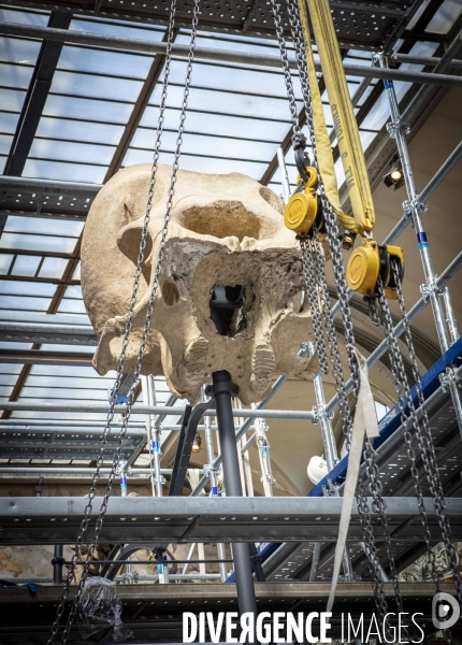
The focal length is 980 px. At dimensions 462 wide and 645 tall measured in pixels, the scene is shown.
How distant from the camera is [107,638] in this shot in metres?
5.92

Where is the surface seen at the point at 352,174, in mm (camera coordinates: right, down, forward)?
(519, -628, 4164)

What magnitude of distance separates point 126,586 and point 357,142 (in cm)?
308

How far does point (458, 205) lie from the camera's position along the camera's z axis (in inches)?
526

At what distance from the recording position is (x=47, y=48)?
31.7 feet

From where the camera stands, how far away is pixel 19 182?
313 inches

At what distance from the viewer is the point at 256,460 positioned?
18.5 metres

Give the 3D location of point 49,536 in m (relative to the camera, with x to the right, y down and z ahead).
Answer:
(-0.96, 1.14, 5.20)

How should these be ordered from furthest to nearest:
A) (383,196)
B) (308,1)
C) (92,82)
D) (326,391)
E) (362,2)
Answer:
(326,391) → (383,196) → (92,82) → (362,2) → (308,1)

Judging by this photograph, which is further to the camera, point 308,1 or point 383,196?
point 383,196

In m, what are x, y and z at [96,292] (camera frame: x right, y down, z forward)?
(-0.81, -0.18, 5.86)

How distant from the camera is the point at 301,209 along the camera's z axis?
14.4 ft

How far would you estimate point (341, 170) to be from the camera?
39.3ft

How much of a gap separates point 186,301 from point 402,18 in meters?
3.56

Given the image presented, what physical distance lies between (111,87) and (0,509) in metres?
6.54

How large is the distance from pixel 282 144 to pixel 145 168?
5436 millimetres

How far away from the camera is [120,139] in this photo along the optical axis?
36.4 ft

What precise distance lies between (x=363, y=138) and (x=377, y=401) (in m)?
6.26

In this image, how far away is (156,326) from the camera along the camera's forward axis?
5340 mm

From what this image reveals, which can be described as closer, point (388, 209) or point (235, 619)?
point (235, 619)

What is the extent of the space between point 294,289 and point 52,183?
3.23 m

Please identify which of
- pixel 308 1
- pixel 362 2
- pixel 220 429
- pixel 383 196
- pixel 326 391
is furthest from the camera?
pixel 326 391
